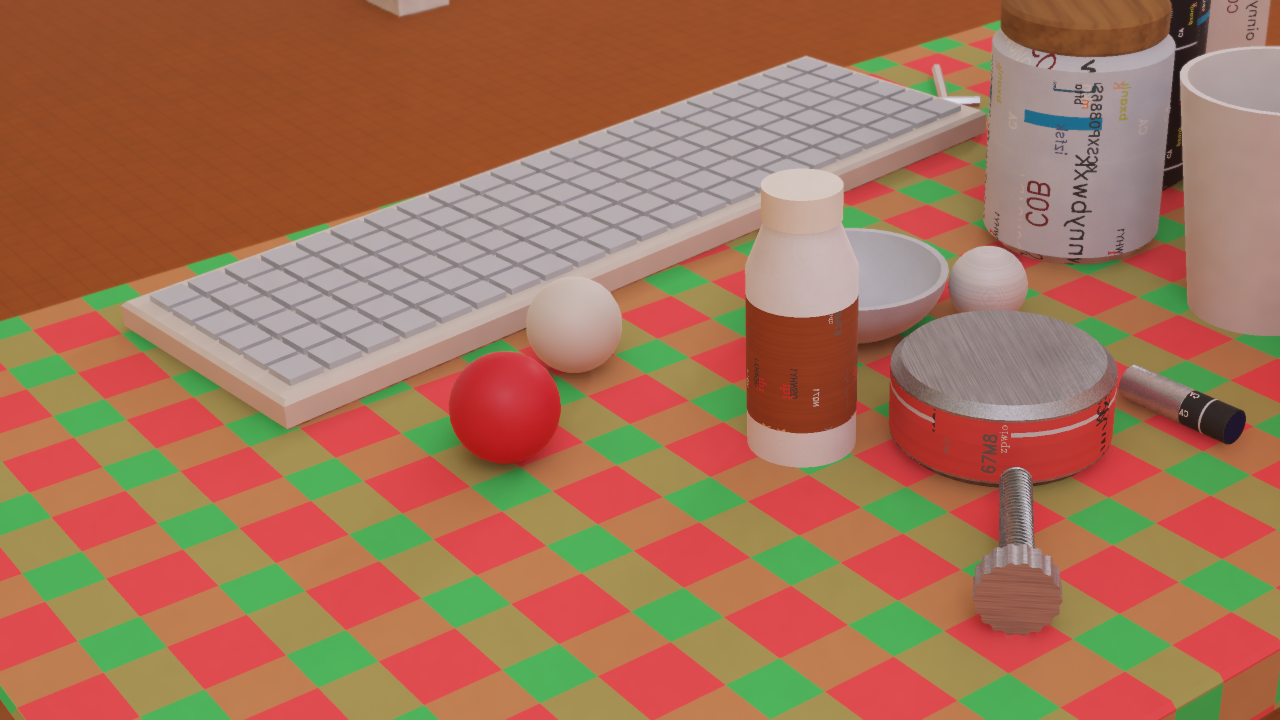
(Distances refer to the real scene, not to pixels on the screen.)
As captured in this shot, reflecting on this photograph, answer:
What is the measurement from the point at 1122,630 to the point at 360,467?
11.51 inches

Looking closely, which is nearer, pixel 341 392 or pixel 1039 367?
pixel 1039 367

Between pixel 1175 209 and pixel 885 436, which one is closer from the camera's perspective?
pixel 885 436

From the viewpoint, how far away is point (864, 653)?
2.121 feet

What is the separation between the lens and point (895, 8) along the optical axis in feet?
10.471

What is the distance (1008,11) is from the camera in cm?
86.8

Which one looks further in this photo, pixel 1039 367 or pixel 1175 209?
pixel 1175 209

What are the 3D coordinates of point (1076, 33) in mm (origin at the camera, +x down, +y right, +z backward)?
(-139, 186, -845)

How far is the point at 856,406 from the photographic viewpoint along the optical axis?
0.758 meters

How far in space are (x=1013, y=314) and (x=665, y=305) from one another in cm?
16.7

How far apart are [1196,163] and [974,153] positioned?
21.5 centimetres

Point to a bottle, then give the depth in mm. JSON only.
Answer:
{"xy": [801, 323], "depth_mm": 722}

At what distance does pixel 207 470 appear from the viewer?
76.5cm

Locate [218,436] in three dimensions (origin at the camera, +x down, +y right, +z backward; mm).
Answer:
(30, -168, -788)

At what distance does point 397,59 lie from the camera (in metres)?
3.060

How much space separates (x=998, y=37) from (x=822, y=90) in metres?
0.184

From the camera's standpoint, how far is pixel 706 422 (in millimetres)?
784

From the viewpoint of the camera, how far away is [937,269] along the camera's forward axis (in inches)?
33.26

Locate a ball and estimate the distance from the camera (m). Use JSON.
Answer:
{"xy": [504, 407], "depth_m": 0.735}
